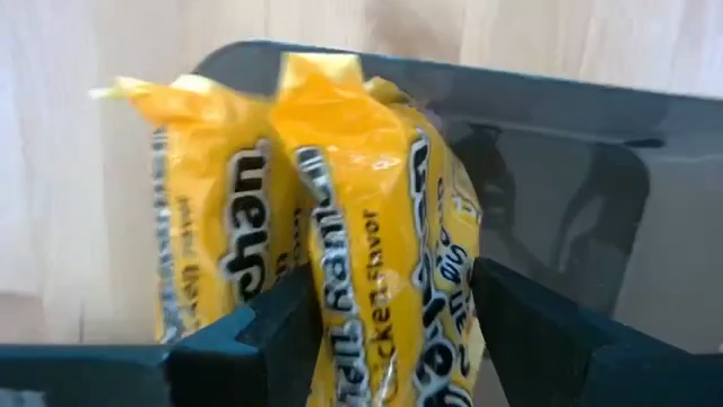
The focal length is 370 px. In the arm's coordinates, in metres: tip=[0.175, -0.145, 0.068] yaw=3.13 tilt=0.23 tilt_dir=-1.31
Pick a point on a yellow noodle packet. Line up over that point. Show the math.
Yellow noodle packet: pixel (373, 226)
Spot straight below the gripper: (398, 271)
Error right in the image ≈ -0.006 m
Error up in the image ≈ 0.019 m
Image right, in the arm's axes = (cos(yaw), sin(yaw)) = (cos(3.13), sin(3.13)) = (-1.000, 0.012)
Image up, in the arm's axes = (-sin(yaw), cos(yaw)) = (-0.012, -1.000)
Move = error right * image right + error up * image up = -0.006 * (-1.000, 0.012) + 0.019 * (-0.012, -1.000) = (0.006, -0.019) m
New position = tip + move = (0.175, -0.145) + (0.006, -0.019) = (0.181, -0.164) m
Length of the move = sqrt(0.006^2 + (-0.019)^2) = 0.01992 m
Lined up already (within 0.02 m)? 0.01992 < 0.02, so yes
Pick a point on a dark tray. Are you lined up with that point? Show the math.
Dark tray: pixel (565, 147)
Spot straight below the gripper: (398, 271)
Error right in the image ≈ 0.082 m
Error up in the image ≈ 0.039 m
Image right, in the arm's axes = (cos(yaw), sin(yaw)) = (cos(3.13), sin(3.13)) = (-1.000, 0.012)
Image up, in the arm's axes = (-sin(yaw), cos(yaw)) = (-0.012, -1.000)
Move = error right * image right + error up * image up = 0.082 * (-1.000, 0.012) + 0.039 * (-0.012, -1.000) = (-0.082, -0.038) m
New position = tip + move = (0.175, -0.145) + (-0.082, -0.038) = (0.093, -0.183) m
Length of the move = sqrt((-0.082)^2 + (-0.038)^2) = 0.090 m
Lined up (within 0.02 m)? 0.090 >= 0.02, so no
